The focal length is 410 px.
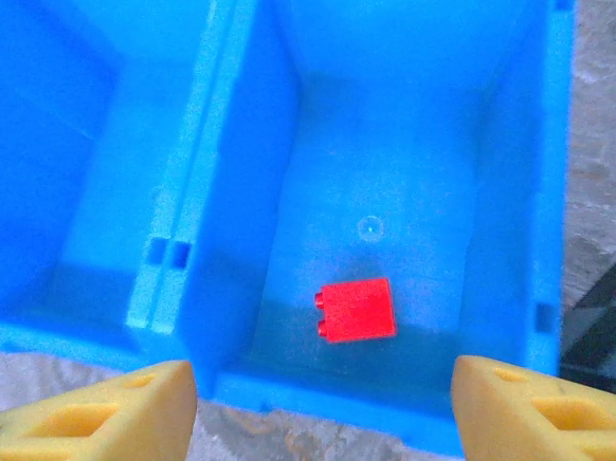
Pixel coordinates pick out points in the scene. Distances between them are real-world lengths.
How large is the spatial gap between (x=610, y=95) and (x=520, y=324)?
0.214 metres

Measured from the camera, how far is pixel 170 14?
0.268 meters

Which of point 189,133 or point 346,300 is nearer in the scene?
point 189,133

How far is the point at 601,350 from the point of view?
19.5 centimetres

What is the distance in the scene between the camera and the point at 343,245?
27.2cm

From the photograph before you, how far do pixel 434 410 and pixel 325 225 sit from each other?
5.04 inches

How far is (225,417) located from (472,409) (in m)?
0.216

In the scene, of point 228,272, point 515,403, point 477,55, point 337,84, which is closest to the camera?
point 515,403

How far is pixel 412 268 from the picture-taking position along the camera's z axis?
0.859ft

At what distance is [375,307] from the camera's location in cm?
22.8

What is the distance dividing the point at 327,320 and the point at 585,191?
186 mm

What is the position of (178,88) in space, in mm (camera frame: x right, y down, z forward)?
(-100, -109, 317)

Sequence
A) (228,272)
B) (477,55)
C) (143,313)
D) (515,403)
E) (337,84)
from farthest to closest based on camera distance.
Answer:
(337,84)
(477,55)
(228,272)
(143,313)
(515,403)

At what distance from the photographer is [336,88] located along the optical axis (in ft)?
0.969

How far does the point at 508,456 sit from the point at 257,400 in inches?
6.35

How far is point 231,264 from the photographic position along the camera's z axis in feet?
0.698

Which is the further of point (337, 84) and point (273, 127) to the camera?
point (337, 84)

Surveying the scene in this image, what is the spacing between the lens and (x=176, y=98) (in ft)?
1.035

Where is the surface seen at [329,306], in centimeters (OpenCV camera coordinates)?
(1.2, 4.2, 23.2)

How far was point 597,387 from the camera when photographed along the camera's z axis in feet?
0.591

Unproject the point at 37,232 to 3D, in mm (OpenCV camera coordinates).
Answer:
(-180, 1, 277)

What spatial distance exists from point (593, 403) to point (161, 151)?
0.300 meters

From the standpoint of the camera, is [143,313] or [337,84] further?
[337,84]
